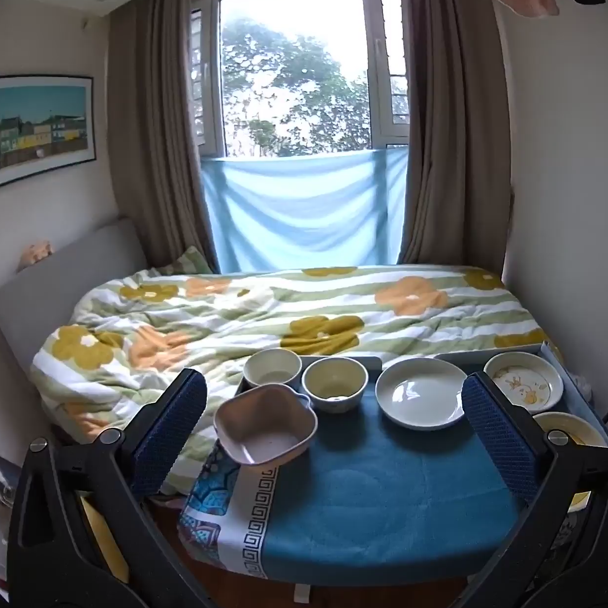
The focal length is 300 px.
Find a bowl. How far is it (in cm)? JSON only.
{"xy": [334, 383], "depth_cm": 54.4}
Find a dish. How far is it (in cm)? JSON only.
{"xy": [419, 392], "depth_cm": 53.6}
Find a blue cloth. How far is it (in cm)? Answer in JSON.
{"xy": [326, 210], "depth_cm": 158.5}
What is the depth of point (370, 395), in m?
0.548
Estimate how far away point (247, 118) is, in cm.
150.0
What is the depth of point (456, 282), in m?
1.267
